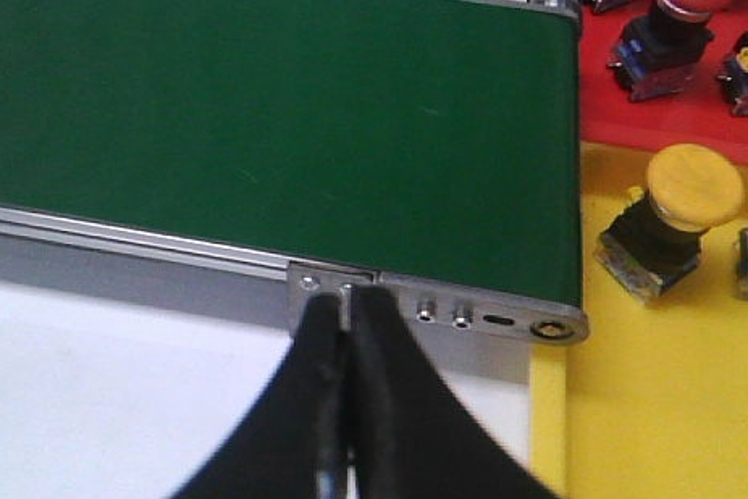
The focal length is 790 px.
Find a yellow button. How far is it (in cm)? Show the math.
Position in the image: (697, 191)
Edge pixels: (681, 144), (709, 227)
Apparent size = √((709 - 681)² + (227 - 144)²) = 88 px
Actual size ≈ 3.6 cm
Distance = focal length × actual size / apparent size = 790 × 3.6 / 88 = 32.3 cm
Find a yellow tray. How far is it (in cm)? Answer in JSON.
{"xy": [705, 417], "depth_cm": 33.5}
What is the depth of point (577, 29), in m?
0.376
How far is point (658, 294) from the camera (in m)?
0.354
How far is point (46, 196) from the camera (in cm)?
30.8
